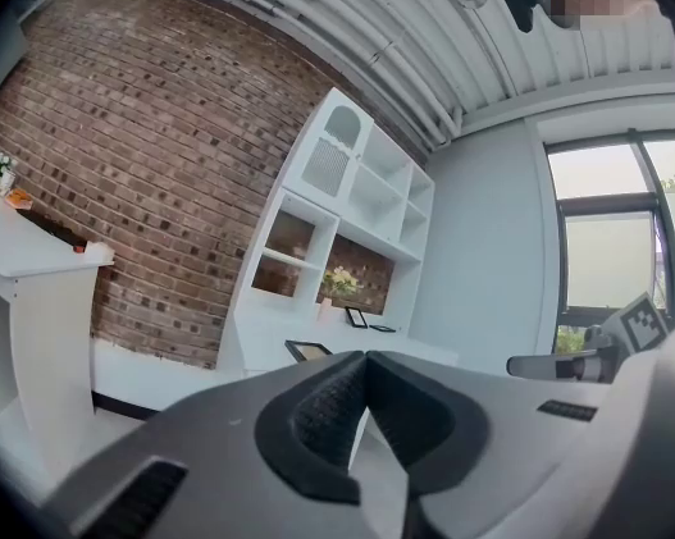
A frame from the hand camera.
### Note to self: check how much farther pixel column 425, row 274 is from the camera than pixel column 254, row 288. In meters, please. Format: JSON
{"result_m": 0.596}

### Quick one: depth of pixel column 293, row 386, in meters? Format: JSON
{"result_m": 0.074}

### Does pixel column 236, row 231 sit beyond the 0.41 m mark from the camera? Format: JSON
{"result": true}

### Quick one: depth of pixel column 359, row 337, in meters? Format: JSON
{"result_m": 0.855}

### Estimate the real-world distance between pixel column 359, row 337 and pixel column 293, row 386. In meters, please. Format: JSON
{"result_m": 0.831}

### Next, the distance between pixel column 254, row 288 and pixel column 217, row 185. In meters, please. Format: JSON
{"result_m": 0.523}

